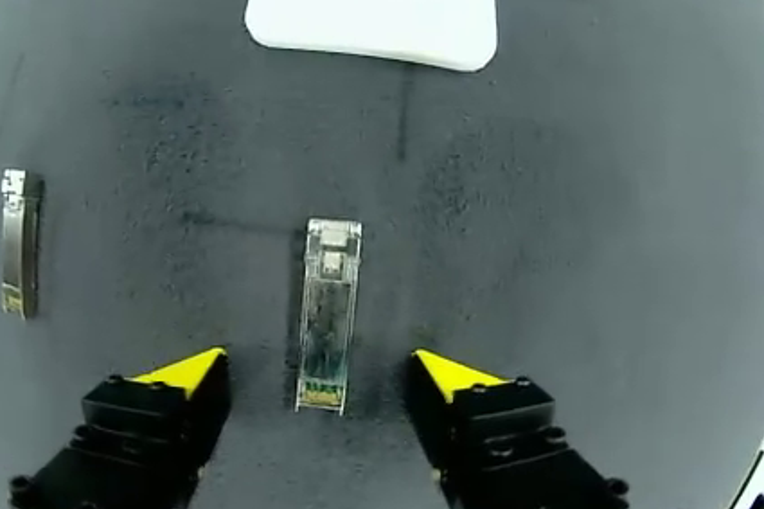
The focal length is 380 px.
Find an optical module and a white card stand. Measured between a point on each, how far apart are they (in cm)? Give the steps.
Optical module: pixel (326, 306), depth ≈ 10.4 cm
White card stand: pixel (369, 13), depth ≈ 10.6 cm
Offset in the image plane ≈ 8.9 cm
Depth offset = 10.6 − 10.4 = 0.2 cm
Distance = √(offset in the image plane² + depth offset²) = √(8.9² + 0.2²) = 8.9 cm
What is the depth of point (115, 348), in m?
0.111
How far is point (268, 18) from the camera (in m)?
0.108
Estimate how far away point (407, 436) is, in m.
0.106
